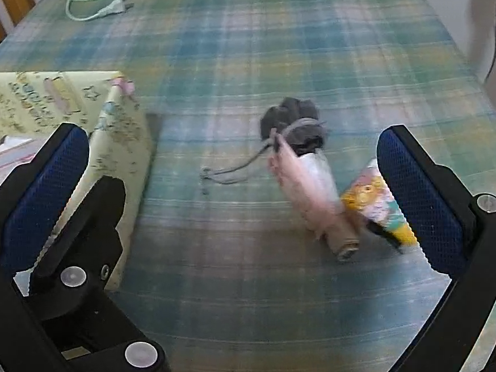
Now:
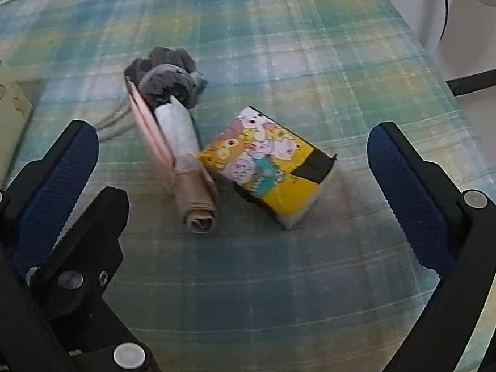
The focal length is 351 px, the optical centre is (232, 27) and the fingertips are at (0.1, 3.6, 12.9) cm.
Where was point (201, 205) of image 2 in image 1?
[353, 240]
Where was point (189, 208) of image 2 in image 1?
[344, 243]
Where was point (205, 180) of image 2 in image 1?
[351, 219]
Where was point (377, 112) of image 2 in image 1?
[462, 162]
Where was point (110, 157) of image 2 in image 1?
[249, 197]
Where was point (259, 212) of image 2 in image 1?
[384, 242]
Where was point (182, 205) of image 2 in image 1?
[336, 241]
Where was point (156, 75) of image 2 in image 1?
[299, 128]
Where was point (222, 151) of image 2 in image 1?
[362, 195]
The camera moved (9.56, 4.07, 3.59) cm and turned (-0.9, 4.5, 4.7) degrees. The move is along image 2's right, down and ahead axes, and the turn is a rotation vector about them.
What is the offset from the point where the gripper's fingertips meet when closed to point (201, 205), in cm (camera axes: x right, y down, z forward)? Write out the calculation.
Same point in image 1: (353, 240)
Lens distortion: too large to triangulate
Depth by eye ≈ 17.4 cm
Right of the camera ≈ -1.7 cm
Down from the camera ≈ 9.7 cm
From the fingertips = (right, down, depth) - fingertips = (-1.7, 9.7, 17.4) - (0.1, 3.6, 12.9) = (-1.8, 6.1, 4.5) cm
If I closed now, would that point be between the fingertips? no
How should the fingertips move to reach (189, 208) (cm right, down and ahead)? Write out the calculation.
Same point in image 1: (344, 243)
Lens distortion: too large to triangulate
Depth by eye ≈ 17.1 cm
Right of the camera ≈ -2.3 cm
Down from the camera ≈ 9.8 cm
From the fingertips = (right, down, depth) - fingertips = (-2.3, 9.8, 17.1) - (0.1, 3.6, 12.9) = (-2.4, 6.2, 4.2) cm
If I closed now, would that point be between the fingertips? no
